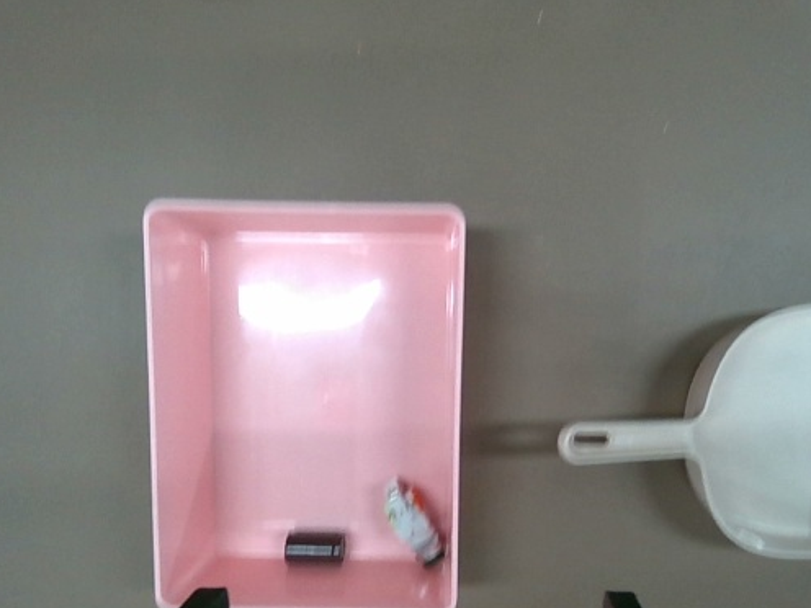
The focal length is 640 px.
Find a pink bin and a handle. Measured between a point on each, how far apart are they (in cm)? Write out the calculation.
Pink bin: pixel (304, 321), depth ≈ 58.3 cm
Handle: pixel (587, 440), depth ≈ 59.6 cm
Gap across the image ≈ 28.5 cm
Depth gap = 59.6 − 58.3 = 1.3 cm
Distance = √(gap across the image² + depth gap²) = √(28.5² + 1.3²) = 28.5 cm
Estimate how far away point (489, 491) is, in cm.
60.0
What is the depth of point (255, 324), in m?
0.582
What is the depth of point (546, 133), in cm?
57.0
